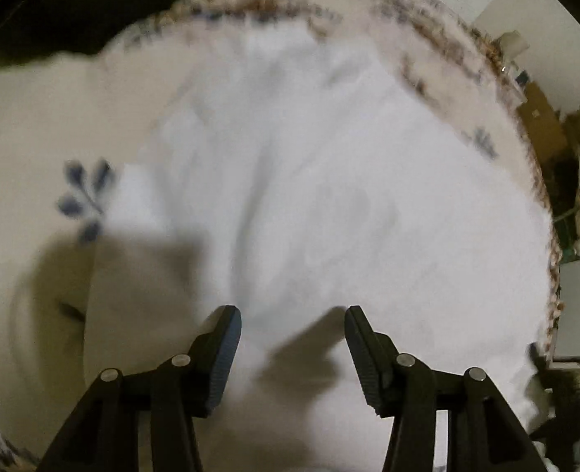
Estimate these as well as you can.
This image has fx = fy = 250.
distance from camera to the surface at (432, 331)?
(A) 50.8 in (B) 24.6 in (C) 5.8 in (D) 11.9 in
(C) 5.8 in
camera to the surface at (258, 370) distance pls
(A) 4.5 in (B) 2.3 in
(A) 4.5 in
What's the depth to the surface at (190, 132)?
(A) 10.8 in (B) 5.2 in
(B) 5.2 in
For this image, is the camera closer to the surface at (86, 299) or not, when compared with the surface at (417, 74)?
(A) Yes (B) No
(A) Yes
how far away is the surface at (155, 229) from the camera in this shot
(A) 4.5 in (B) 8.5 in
(A) 4.5 in
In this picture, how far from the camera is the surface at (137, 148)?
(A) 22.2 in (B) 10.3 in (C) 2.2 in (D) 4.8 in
(D) 4.8 in
